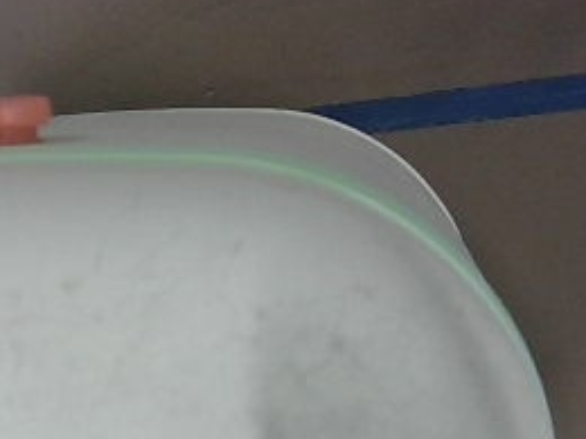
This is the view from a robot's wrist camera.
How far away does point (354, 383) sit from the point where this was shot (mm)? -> About 144 mm
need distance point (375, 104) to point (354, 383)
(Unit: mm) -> About 181 mm
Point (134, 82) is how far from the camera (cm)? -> About 32.0 cm
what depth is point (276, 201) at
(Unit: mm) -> About 148 mm
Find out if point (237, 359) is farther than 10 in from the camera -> Nope
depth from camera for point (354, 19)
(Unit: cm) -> About 31.2 cm
